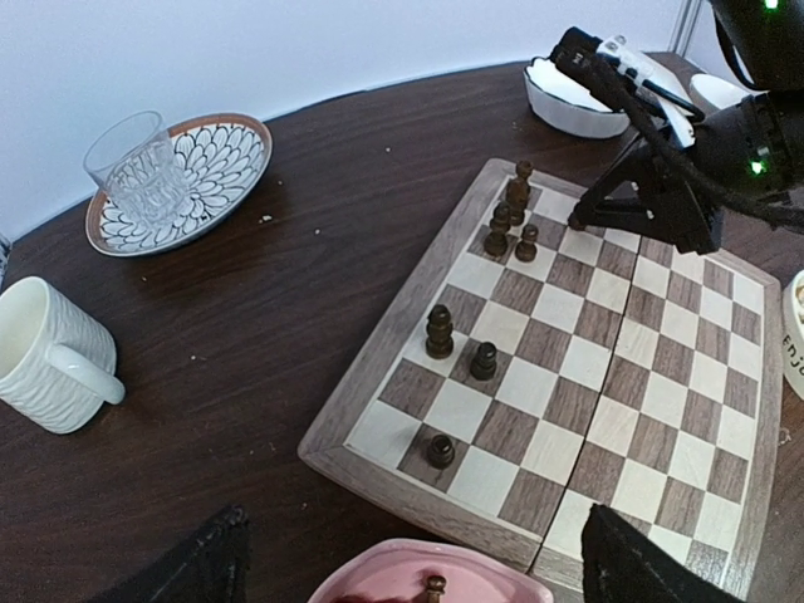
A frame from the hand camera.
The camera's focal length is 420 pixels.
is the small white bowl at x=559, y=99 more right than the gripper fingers Yes
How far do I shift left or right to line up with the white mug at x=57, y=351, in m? 0.235 m to the left
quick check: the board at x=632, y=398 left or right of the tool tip Right
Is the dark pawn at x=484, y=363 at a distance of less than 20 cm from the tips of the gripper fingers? Yes
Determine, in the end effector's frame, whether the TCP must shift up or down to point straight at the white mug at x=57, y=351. Down
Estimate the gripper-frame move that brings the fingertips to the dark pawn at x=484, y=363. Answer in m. 0.036 m to the right, 0.033 m down and 0.135 m forward
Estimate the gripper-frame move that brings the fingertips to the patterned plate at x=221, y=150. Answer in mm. 213 mm to the left, 82 mm up and 375 mm forward
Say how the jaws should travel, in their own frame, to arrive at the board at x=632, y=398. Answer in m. 0.130 m to the right, 0.056 m down and 0.127 m forward
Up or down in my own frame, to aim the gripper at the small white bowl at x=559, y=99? Up
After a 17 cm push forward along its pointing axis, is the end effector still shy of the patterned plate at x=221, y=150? Yes
